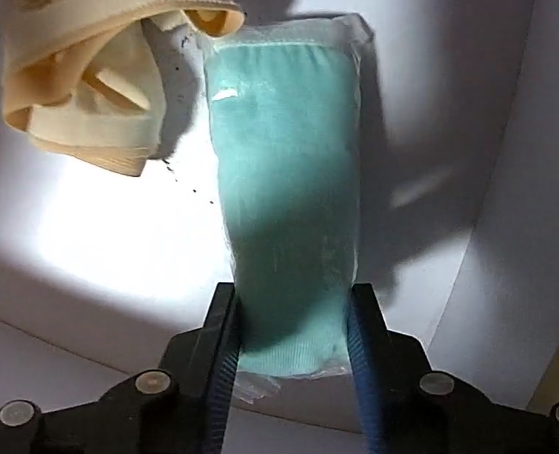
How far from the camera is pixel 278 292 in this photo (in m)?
0.117

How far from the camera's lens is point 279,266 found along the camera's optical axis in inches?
4.54

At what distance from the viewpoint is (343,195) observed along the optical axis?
0.112m

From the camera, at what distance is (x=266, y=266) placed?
0.115 m

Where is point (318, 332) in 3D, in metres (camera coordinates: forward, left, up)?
(0.119, -0.010, -0.028)

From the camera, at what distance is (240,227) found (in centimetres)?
11.4

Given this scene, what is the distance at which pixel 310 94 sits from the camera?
0.342 ft

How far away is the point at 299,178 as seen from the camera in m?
0.111

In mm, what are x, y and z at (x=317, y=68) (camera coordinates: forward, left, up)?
(102, -9, 37)

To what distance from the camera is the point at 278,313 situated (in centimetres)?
11.8

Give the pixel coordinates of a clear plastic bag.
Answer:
[286,177]
